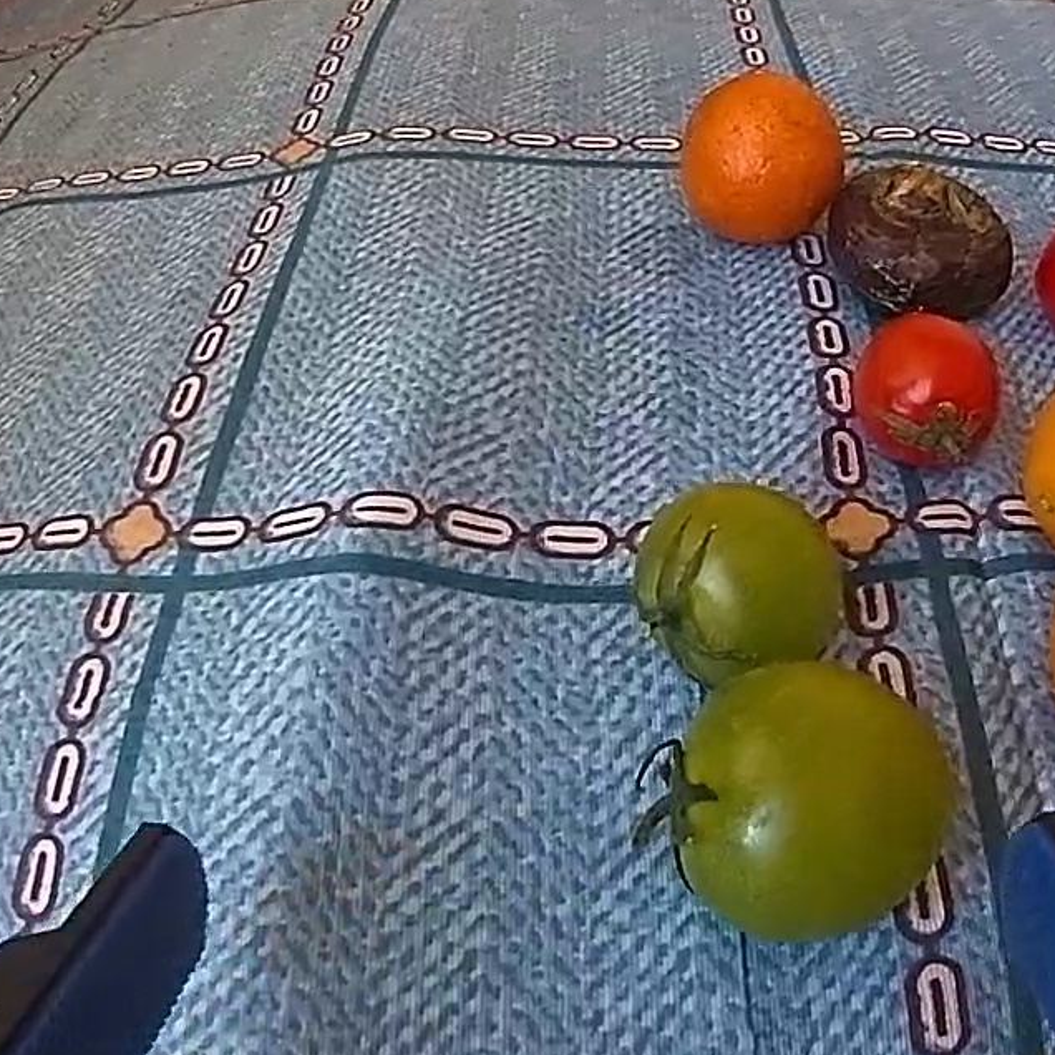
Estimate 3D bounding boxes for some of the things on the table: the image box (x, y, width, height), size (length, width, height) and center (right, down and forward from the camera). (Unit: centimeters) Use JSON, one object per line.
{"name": "green tomato", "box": [642, 660, 315, 282], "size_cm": [3.2, 3.0, 2.6], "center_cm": [3.3, 3.7, 11.7]}
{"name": "red tomato", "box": [853, 312, 147, 156], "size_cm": [2.4, 2.2, 1.9], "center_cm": [6.8, -2.2, 16.6]}

